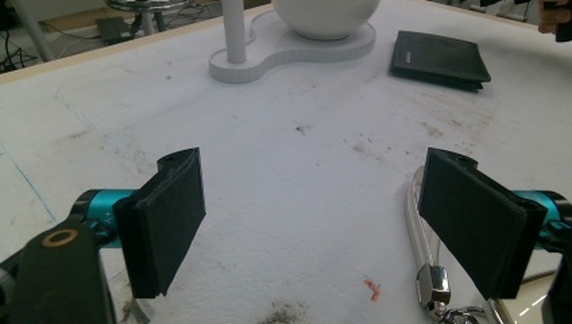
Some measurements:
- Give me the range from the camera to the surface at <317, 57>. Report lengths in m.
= 0.343
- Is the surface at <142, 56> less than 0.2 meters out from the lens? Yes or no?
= No.
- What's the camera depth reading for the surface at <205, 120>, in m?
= 0.249
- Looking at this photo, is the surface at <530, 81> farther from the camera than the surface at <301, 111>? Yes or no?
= Yes.
